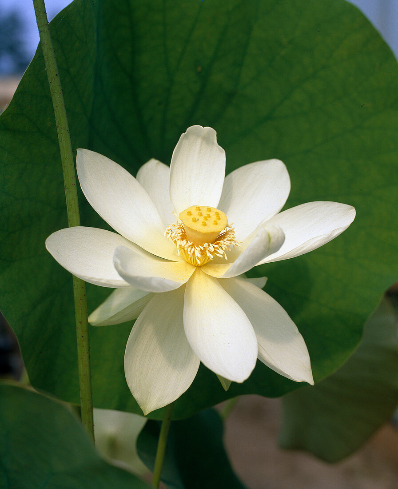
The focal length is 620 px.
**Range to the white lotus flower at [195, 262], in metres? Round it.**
around 0.38 m

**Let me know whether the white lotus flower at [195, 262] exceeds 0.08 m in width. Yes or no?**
yes

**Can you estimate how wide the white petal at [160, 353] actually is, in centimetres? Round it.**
around 4 cm

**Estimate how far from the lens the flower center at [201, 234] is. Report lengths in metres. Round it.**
around 0.36 m

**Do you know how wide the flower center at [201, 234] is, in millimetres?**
around 46 mm

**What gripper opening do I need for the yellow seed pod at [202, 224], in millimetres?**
around 26 mm

